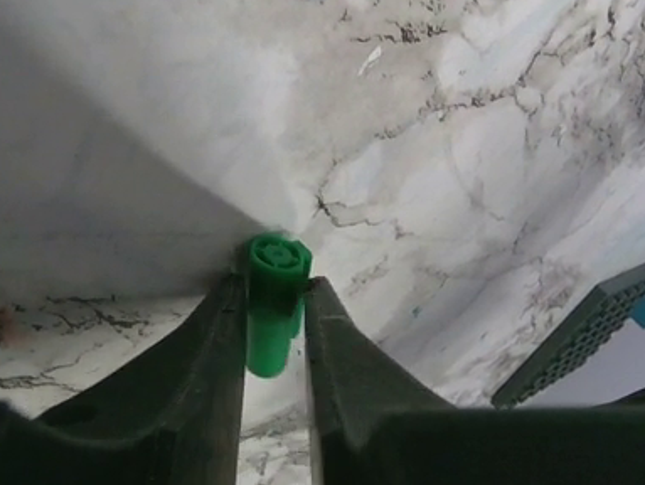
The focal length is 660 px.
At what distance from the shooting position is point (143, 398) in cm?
8.0

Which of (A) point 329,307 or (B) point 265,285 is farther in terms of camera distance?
(B) point 265,285

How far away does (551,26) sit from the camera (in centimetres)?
15.4

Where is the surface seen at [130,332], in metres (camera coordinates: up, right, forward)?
(-0.019, -0.042, 0.143)

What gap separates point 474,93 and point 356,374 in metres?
0.090

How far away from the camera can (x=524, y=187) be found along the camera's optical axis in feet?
0.728

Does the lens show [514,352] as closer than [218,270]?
No

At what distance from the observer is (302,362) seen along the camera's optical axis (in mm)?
217

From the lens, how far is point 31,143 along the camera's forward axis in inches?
3.60

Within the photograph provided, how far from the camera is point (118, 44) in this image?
88 millimetres

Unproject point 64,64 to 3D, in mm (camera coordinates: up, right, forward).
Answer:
(24, -34, 85)

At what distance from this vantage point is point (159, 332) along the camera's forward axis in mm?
150

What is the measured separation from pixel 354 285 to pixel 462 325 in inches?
4.76

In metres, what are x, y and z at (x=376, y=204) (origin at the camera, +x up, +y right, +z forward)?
(0.010, 0.013, 0.167)

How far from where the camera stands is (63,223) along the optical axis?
0.350 ft

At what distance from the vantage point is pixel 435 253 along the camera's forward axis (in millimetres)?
216

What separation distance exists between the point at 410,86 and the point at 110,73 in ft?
0.222

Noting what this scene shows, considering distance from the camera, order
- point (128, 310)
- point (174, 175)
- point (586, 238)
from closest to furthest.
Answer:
1. point (174, 175)
2. point (128, 310)
3. point (586, 238)

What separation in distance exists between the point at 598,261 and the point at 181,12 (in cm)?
34.1

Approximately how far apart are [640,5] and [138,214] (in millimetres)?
143

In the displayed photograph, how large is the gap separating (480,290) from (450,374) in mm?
97

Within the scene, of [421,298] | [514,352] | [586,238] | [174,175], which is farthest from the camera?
[514,352]
